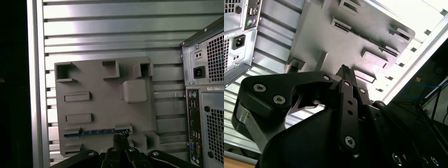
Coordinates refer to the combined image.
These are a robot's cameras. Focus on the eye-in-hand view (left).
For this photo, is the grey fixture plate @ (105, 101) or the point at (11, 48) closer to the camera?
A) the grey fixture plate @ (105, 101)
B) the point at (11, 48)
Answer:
A)
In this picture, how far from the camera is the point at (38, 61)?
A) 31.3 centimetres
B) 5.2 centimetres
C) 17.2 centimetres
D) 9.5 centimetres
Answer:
A)
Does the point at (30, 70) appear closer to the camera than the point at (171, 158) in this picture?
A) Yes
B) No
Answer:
B)
